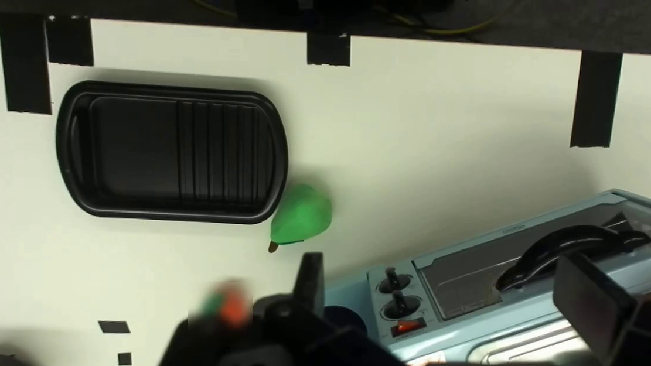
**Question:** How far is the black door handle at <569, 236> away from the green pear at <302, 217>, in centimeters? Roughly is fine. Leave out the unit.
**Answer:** 27

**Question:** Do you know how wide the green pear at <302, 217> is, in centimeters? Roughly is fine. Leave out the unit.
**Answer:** 6

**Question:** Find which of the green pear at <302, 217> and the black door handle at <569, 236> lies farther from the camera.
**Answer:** green pear

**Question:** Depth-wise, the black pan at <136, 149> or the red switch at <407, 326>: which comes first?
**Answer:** red switch

